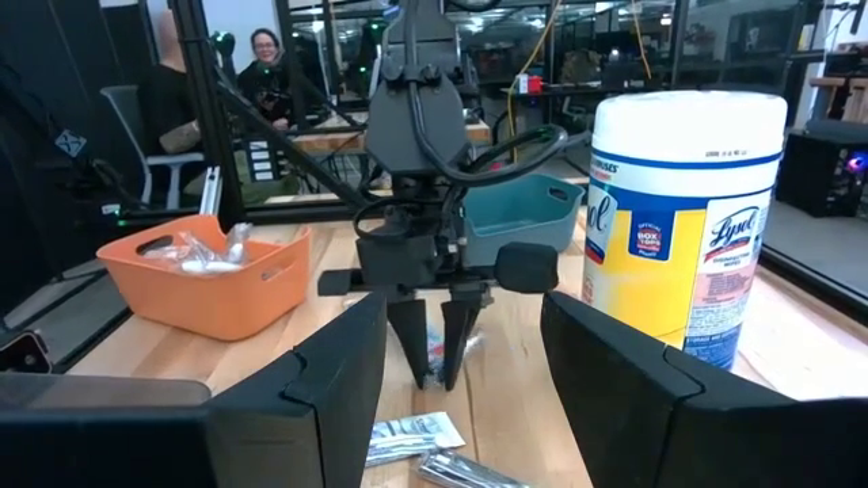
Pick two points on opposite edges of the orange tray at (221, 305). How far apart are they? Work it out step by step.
True size ≈ 20.1 cm
Edge pixels: (104, 263), (305, 289)
Size in the image = √((305 - 104)² + (289 - 263)²) = 203 px
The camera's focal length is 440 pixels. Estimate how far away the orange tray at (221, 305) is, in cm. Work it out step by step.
Distance = focal length · true size / size in the image = 440 · 20.1 / 203 = 43.6 cm
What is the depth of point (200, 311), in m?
0.413
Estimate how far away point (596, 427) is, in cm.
8.1
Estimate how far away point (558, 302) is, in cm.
9.7
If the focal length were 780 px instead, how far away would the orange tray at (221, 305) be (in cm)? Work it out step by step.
Distance = focal length · true size / size in the image = 780 · 20.1 / 203 = 77.2 cm
